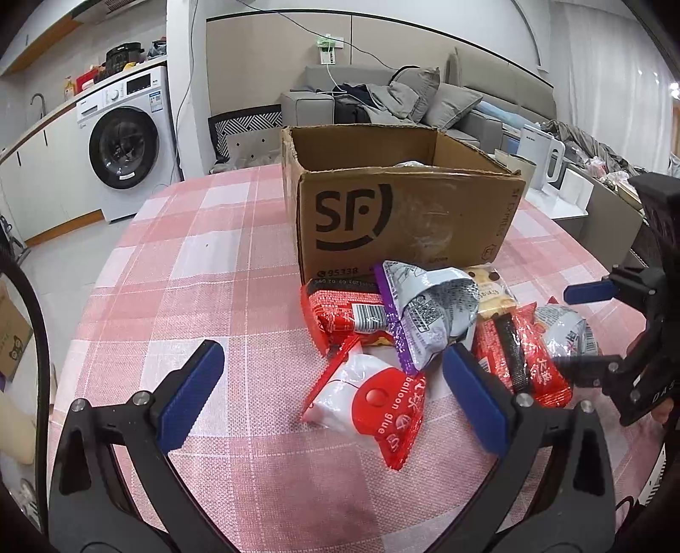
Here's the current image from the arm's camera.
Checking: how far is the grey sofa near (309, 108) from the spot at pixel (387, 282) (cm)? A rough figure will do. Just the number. 145
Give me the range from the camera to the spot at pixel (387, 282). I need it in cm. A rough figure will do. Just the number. 22
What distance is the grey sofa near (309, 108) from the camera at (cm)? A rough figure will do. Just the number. 131
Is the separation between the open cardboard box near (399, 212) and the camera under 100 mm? no
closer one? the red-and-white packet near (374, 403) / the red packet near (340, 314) red-and-white packet
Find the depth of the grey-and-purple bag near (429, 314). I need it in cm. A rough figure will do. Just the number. 17
